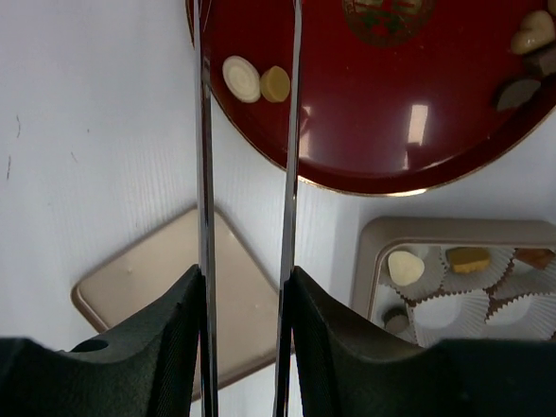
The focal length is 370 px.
If the image gets a direction arrow showing which way the gold emblem must move to reach the gripper, does it point left or right? Return JSON.

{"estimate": "left"}

From the camera's own point of view, is the gold emblem toward its right or left? Return JSON.

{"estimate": "right"}

